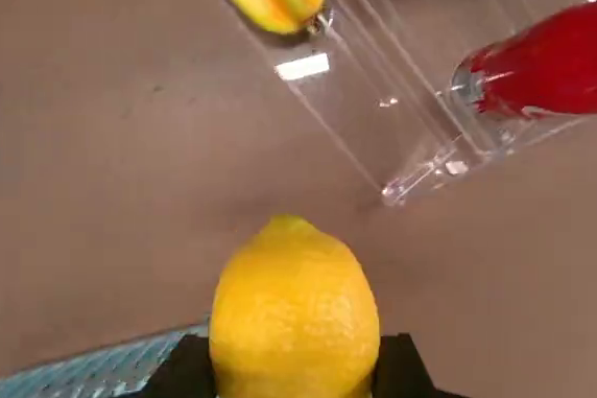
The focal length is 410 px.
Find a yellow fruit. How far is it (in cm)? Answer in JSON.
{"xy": [293, 327], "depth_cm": 11.0}
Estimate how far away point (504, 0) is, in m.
0.361
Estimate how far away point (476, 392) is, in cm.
43.5
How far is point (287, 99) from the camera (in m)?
0.363
